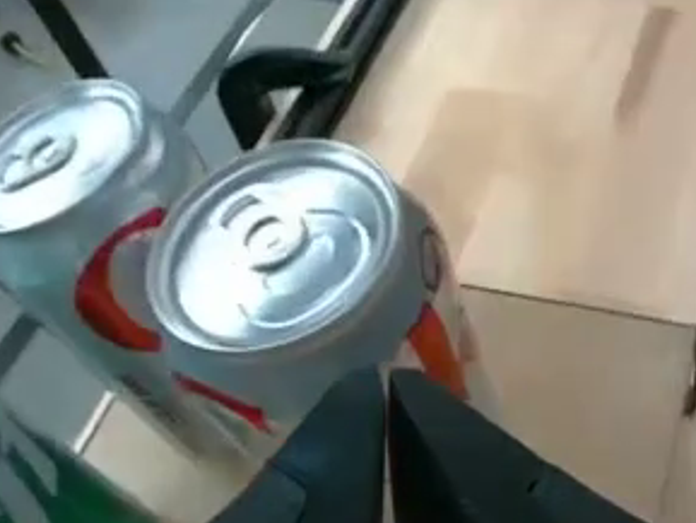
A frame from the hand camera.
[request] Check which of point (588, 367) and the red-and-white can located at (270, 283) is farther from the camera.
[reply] Point (588, 367).
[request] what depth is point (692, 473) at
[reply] 27.0 cm.
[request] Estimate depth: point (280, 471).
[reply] 7.2 cm.
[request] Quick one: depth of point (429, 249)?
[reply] 15.8 cm.
